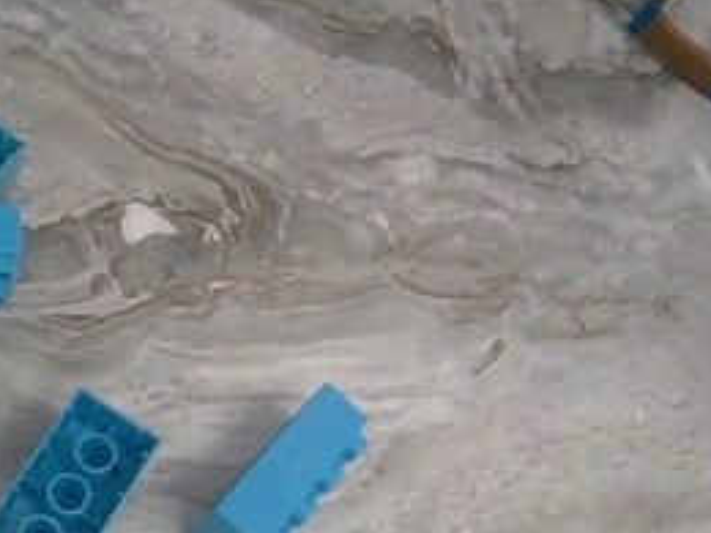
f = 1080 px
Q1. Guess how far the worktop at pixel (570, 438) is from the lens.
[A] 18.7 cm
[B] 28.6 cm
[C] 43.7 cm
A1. [C] 43.7 cm

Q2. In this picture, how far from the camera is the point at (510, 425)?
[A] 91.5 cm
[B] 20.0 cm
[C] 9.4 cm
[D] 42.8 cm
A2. [D] 42.8 cm

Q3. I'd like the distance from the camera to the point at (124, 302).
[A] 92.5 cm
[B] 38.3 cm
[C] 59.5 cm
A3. [B] 38.3 cm

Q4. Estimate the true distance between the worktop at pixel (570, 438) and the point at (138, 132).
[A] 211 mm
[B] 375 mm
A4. [A] 211 mm

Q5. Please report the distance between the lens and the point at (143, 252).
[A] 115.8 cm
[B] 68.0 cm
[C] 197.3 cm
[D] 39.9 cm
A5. [D] 39.9 cm

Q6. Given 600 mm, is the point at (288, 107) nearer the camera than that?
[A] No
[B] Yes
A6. [B] Yes

